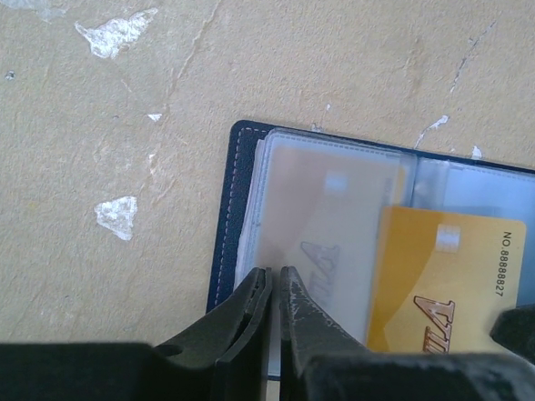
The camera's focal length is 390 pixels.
(1) In this wrist-cam shot, is the gold credit card at column 447, row 274 right of the fingers? (yes/no)
Solution: Yes
(2) I'd like the distance from the camera to the gold credit card at column 447, row 274. Answer in a sentence.
Solution: The camera sees the gold credit card at column 447, row 274 at a depth of 15.0 centimeters.
